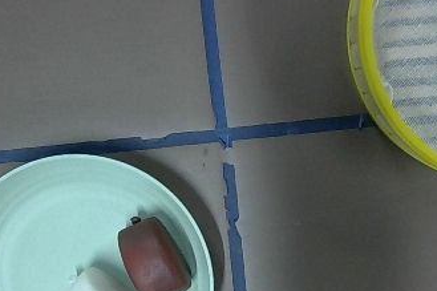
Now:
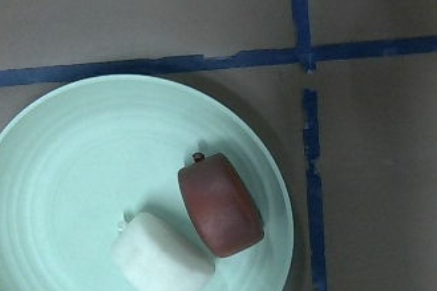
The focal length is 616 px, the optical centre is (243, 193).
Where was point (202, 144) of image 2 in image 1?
[140, 209]
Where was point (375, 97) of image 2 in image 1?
[282, 169]
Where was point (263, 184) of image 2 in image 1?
[191, 241]
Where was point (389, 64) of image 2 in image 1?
[292, 142]
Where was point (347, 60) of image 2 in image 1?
[257, 139]
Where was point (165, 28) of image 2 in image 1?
[109, 116]
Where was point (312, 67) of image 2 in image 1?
[230, 145]
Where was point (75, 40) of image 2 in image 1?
[37, 127]
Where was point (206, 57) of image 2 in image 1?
[143, 139]
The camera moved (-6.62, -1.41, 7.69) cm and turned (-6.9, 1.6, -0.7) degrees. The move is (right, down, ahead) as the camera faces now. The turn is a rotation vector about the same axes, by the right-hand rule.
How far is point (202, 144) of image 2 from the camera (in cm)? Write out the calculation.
Match in image 1: (140, 209)
Lens distortion: small
With the camera's turn undone = (140, 209) rotated by (6.9, -1.6, 0.7) degrees = (122, 133)
Shift in x = 122 - 202 = -80 px
Pixels from centre = 122 - 243 = -121 px
Depth = (focal length × move right - pixels from centre × move ahead) / shift = (616 × (-6.62) - (-121) × 7.69) / (-80) = (-4077.92 - (-930.49)) / (-80) = -3147.43 / (-80) = 39.3 cm
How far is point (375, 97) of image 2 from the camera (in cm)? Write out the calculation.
Match in image 1: (282, 169)
Lens distortion: small
With the camera's turn undone = (282, 169) rotated by (6.9, -1.6, 0.7) degrees = (266, 94)
Shift in x = 266 - 375 = -109 px
Pixels from centre = 266 - 243 = 23 px
Depth = (focal length × move right - pixels from centre × move ahead) / shift = (616 × (-6.62) - 23 × 7.69) / (-109) = (-4077.92 - 176.87) / (-109) = -4254.79 / (-109) = 39.0 cm
